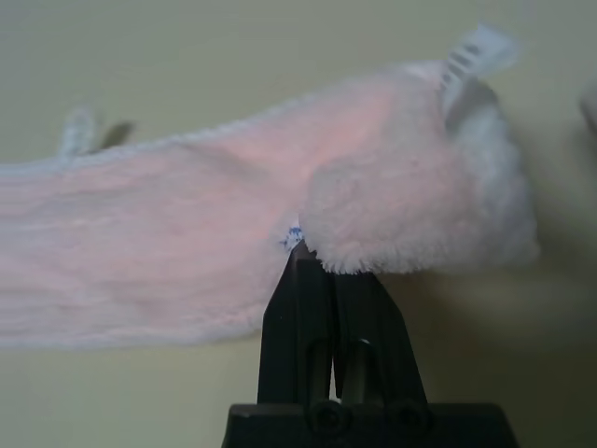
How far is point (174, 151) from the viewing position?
19.5 centimetres

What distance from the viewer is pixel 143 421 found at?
178 millimetres

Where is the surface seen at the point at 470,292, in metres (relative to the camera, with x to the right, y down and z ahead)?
(0.082, 0.032, 0.170)

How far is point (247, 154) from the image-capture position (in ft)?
0.62

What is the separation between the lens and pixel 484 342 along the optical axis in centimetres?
16.1

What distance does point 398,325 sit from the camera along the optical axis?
0.09m

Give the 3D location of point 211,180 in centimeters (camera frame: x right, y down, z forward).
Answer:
(-4.2, -2.2, 18.6)

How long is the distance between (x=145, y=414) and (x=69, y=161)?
0.16m

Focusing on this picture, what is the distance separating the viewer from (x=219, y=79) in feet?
0.77

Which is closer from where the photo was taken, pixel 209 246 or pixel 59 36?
pixel 209 246

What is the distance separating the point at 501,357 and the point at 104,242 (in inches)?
7.74

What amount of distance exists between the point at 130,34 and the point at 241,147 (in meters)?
0.16

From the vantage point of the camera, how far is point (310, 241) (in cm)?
11.6

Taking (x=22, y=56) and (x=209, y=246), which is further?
(x=22, y=56)

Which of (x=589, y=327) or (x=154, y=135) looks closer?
(x=589, y=327)

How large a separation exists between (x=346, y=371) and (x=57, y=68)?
1.004ft

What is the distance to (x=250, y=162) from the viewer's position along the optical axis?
0.19 meters

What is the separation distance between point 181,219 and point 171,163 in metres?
0.03

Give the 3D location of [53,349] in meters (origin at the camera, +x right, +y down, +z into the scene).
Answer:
(-0.133, 0.070, 0.202)

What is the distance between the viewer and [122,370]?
0.616 ft

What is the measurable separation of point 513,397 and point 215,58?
0.816 feet
